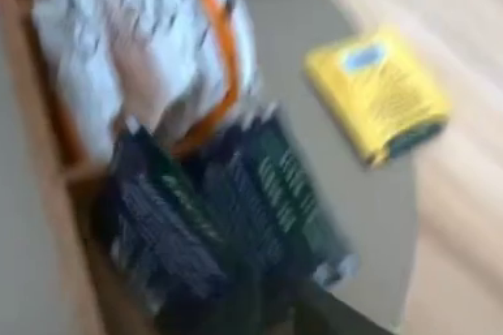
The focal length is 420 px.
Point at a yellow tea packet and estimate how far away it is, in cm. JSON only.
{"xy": [381, 93], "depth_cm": 24.2}
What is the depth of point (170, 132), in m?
0.145
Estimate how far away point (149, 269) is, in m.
0.149
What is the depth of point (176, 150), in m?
0.150
